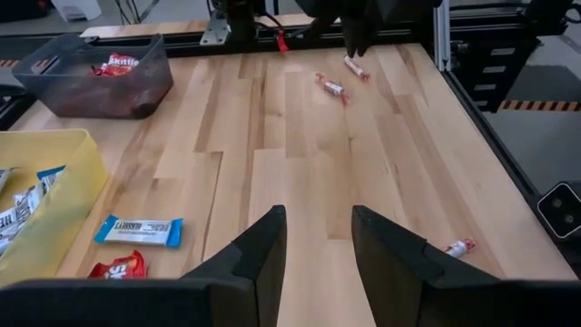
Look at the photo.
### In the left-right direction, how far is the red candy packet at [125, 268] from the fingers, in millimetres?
179mm left, more or less.

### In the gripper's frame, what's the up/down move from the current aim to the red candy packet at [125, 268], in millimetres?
You need 142mm down.

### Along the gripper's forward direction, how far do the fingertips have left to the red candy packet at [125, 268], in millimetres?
Estimated 144mm.

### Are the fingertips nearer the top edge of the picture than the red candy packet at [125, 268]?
Yes.

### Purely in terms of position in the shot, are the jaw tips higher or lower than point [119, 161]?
In the shot, the jaw tips appear lower than point [119, 161].

